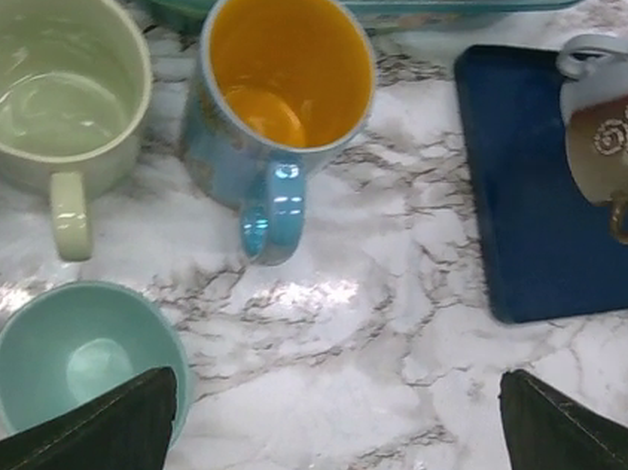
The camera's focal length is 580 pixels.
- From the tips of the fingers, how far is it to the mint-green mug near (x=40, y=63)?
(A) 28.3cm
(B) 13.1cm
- A
